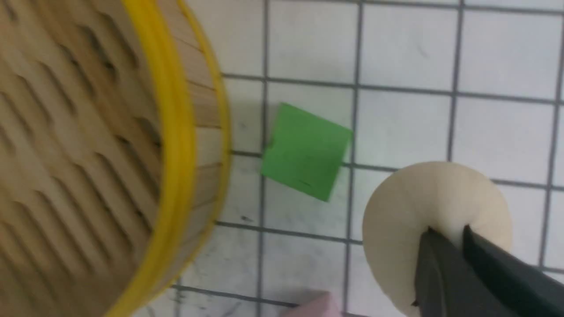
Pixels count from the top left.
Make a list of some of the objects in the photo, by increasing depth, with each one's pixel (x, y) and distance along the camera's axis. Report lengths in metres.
1. green square block: [305, 152]; 0.182 m
2. yellow-rimmed wooden basket: [115, 143]; 0.202 m

